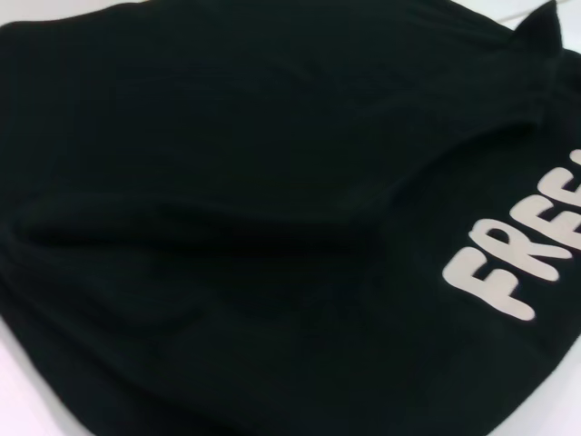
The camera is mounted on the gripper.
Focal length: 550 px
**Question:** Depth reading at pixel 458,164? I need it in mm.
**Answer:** 365

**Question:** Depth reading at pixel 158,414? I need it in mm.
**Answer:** 213

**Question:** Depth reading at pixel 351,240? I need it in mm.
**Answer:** 294

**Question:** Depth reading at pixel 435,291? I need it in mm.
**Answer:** 275

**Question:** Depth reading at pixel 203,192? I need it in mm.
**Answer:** 315

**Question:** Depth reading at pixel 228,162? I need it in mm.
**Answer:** 340

